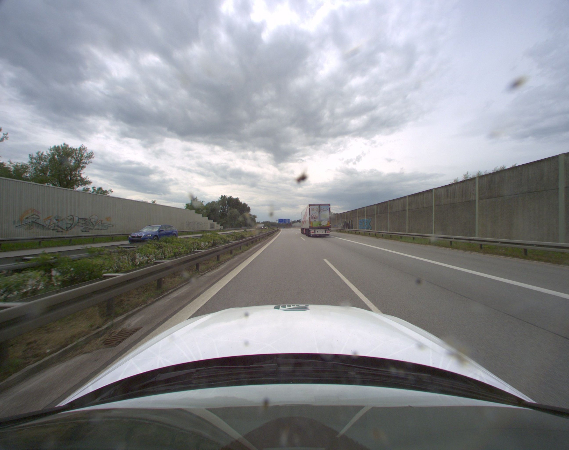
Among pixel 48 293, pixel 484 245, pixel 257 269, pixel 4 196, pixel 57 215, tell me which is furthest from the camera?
pixel 57 215

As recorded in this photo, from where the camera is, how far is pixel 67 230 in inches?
698

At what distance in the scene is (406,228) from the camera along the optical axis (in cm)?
2097

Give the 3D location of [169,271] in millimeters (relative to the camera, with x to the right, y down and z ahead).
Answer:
(-2580, 1019, 4598)

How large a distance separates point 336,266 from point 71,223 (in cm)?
2267

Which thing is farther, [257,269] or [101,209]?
[101,209]

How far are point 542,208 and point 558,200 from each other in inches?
25.1

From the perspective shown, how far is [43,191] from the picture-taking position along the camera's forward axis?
15932 millimetres

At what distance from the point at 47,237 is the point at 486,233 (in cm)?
2992

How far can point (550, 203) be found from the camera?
9162 millimetres

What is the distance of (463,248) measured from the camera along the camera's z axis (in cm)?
1140

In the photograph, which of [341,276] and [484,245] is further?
[484,245]

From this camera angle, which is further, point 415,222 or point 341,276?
point 415,222

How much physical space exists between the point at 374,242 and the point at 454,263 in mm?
9468

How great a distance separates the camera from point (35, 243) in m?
15.1

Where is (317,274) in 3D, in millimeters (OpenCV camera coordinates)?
(904, 1519, 6504)

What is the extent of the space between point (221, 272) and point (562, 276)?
380 inches

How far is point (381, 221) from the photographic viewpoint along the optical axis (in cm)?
2714

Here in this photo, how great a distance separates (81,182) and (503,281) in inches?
2271

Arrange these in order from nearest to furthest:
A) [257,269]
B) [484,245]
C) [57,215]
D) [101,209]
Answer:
[257,269] → [484,245] → [57,215] → [101,209]

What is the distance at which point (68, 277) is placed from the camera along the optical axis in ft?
10.5

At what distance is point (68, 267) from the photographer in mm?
3645

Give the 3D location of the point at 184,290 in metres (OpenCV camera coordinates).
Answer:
(-2.53, 1.61, 5.19)
